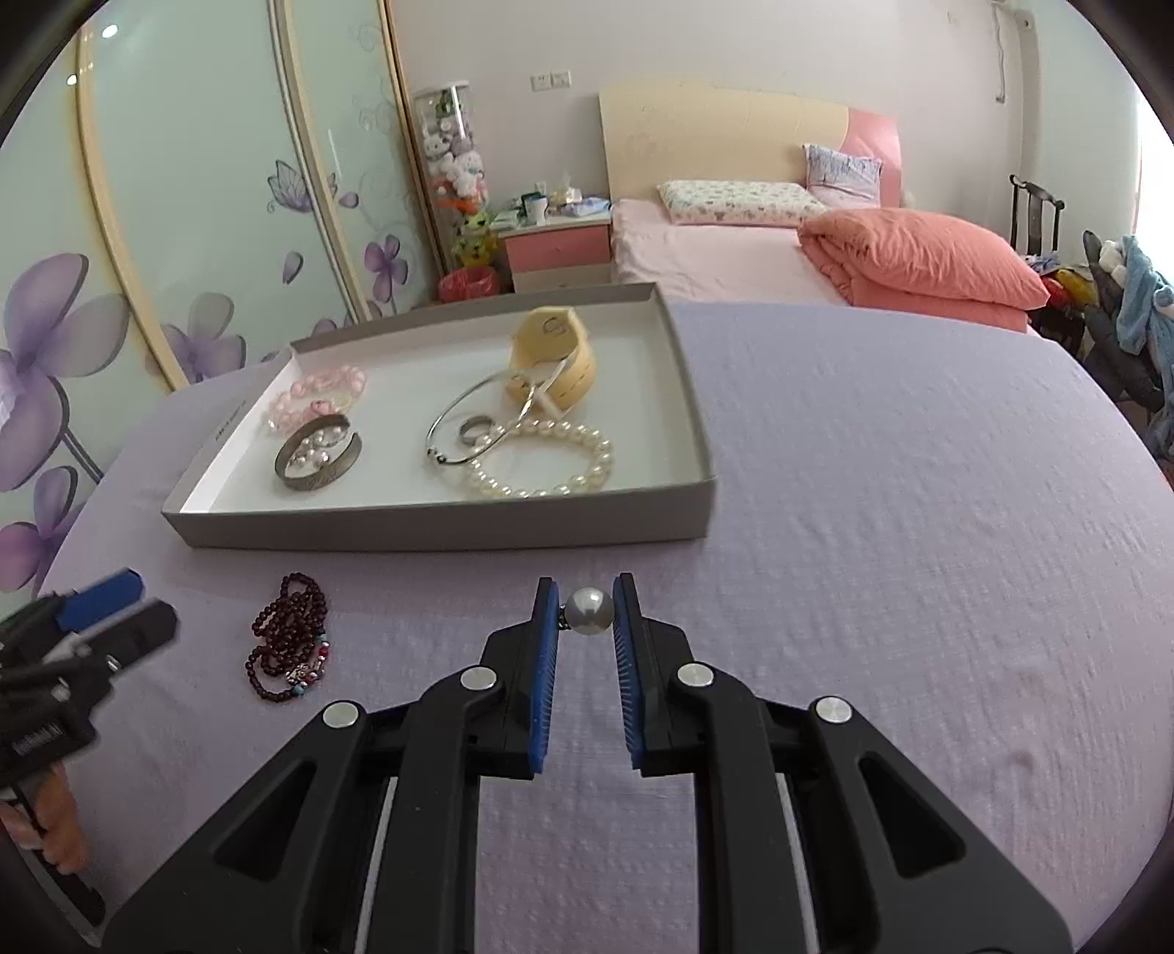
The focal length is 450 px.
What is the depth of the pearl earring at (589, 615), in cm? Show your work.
Physical span ≈ 1.4 cm
Edges: (589, 586), (589, 635)
Span in the image = 635 - 586 = 49 px
Depth = focal length * physical span / span in the image = 450 * 1.4 / 49 = 12.9 cm
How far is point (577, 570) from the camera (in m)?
0.186
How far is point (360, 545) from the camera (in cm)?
19.6
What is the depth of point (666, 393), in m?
0.256
